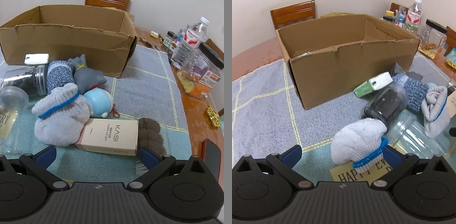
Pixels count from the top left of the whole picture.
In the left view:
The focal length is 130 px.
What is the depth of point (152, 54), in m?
0.371
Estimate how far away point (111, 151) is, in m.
0.156
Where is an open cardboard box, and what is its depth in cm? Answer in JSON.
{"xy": [67, 41], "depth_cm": 19.7}
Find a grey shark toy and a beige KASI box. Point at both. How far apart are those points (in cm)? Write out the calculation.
Grey shark toy: pixel (89, 76), depth ≈ 20.7 cm
Beige KASI box: pixel (109, 137), depth ≈ 15.4 cm
Difference across the image ≈ 9.6 cm
Depth difference = 20.7 − 15.4 = 5.3 cm
Straight-line distance = √(difference across the image² + depth difference²) = √(9.6² + 5.3²) = 11.0 cm
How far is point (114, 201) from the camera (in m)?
0.043
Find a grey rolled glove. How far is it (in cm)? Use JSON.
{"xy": [62, 116], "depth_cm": 15.1}
